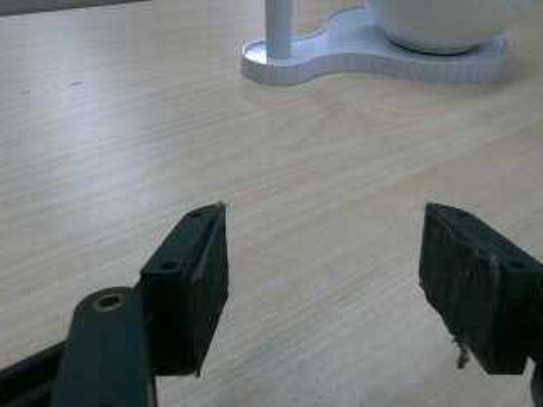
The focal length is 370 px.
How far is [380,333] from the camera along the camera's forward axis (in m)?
0.129

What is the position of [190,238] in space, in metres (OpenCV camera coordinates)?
(-0.017, 0.008, 0.081)

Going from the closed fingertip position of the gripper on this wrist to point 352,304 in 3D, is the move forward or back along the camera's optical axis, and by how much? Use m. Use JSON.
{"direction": "forward", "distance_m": 0.026}

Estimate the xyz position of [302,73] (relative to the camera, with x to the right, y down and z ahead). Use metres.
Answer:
(0.024, -0.099, 0.280)

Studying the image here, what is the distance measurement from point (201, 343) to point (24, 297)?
0.102 m

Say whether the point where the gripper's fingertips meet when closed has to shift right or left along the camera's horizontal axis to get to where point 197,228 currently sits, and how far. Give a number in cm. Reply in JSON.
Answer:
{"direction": "left", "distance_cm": 3.4}

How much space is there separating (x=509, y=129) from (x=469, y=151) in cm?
4.7

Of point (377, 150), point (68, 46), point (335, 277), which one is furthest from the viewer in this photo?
point (68, 46)

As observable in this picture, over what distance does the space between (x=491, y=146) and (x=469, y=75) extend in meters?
0.098

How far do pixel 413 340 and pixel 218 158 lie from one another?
0.136 metres

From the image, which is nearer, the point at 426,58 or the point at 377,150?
the point at 377,150

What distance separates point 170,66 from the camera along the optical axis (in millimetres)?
302

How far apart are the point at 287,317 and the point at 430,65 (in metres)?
0.240

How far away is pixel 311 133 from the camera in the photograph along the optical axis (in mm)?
229

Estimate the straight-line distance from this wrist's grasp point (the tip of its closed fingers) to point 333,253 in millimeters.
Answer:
48

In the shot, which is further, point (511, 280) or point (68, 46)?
point (68, 46)

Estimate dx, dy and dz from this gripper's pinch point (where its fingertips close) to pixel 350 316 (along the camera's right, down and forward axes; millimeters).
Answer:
(12, 34, 22)

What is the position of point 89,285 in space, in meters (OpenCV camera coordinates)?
(-0.069, 0.032, 0.145)

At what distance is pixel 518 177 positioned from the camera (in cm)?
19.8

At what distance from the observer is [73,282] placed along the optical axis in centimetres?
14.6

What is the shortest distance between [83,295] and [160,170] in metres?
0.079

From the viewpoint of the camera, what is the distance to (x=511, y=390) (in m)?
0.113

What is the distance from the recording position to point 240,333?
0.130 meters

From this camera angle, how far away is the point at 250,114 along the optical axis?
24.6 centimetres

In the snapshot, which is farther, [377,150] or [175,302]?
[377,150]

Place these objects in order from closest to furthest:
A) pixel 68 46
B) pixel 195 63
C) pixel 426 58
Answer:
pixel 426 58, pixel 195 63, pixel 68 46

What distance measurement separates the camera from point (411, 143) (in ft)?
0.731
